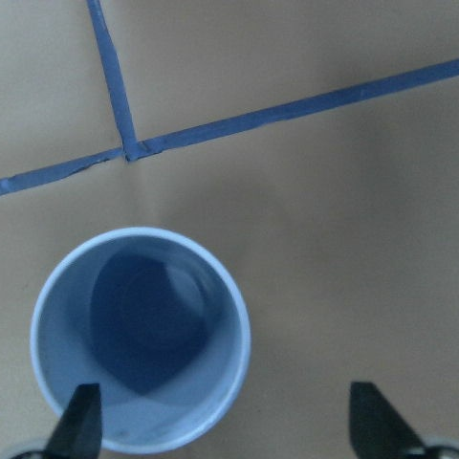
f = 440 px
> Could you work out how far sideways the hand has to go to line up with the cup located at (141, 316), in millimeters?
Close to 43 mm left.
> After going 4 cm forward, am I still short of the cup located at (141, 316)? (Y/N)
Y.
